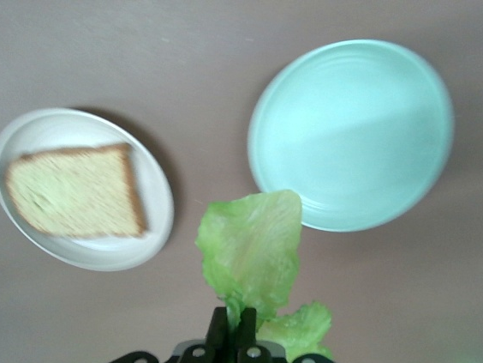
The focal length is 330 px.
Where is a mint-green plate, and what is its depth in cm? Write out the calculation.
Position in the image: (352, 124)
Edges: (278, 74), (427, 192)
Span in pixels = √((427 - 278)² + (192 - 74)²) = 190 px
Actual span ≈ 20.0 cm
Distance from the camera = focal length × actual span / span in pixels = 330 × 20.0 / 190 = 34.7 cm
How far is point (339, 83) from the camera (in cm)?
32.7
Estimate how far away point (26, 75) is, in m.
0.342
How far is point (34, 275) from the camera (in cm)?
46.7
